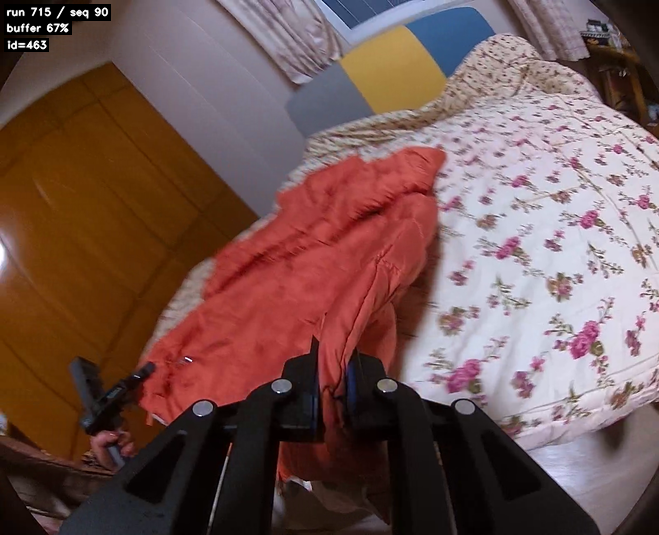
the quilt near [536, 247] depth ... 17.4 cm
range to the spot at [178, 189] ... 149.8 cm
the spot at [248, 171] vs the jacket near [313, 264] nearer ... The jacket near [313, 264]
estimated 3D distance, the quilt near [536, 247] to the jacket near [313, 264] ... 25.6 cm
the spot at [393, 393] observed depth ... 7.6 cm
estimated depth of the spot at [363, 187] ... 34.9 cm
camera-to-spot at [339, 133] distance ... 104.5 cm
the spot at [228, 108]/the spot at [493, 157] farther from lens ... The spot at [228, 108]
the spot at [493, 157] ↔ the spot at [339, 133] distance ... 91.4 cm
